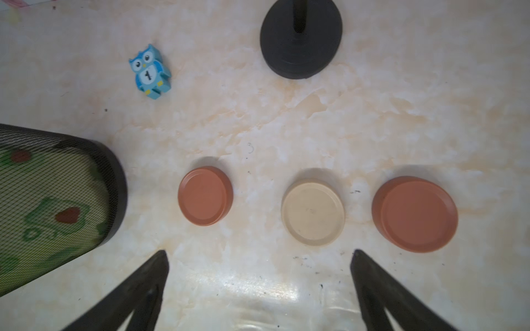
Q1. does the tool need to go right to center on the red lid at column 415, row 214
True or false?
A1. True

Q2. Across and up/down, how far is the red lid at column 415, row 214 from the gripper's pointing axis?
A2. Right by 0.183m, down by 0.065m

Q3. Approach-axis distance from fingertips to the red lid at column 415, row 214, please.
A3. Around 0.107m

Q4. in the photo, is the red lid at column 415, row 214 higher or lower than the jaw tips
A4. Higher

